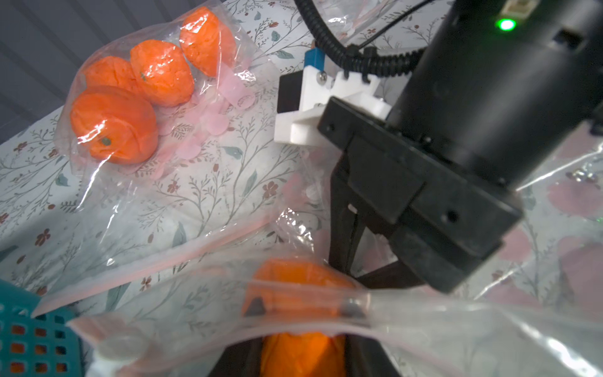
In reality, the orange at [160, 66] is 5.7cm wide.
In camera coordinates, the orange at [160, 66] has a depth of 23.3cm.
